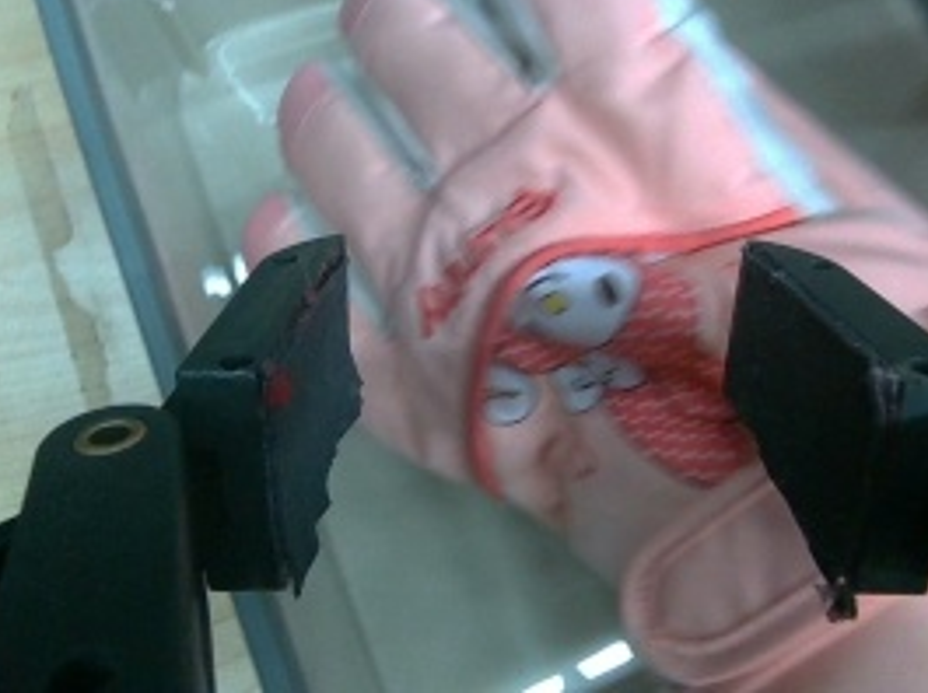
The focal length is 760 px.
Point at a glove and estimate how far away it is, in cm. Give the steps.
Position in the image: (548, 155)
Edge pixels: (485, 486), (818, 132)
Size in pixels = √((818 - 485)² + (486 - 132)²) = 486 px
Physical size ≈ 8.6 cm
Depth = focal length × physical size / size in pixels = 760 × 8.6 / 486 = 13.4 cm
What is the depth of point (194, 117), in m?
0.235
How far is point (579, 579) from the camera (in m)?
0.211
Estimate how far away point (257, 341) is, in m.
0.077
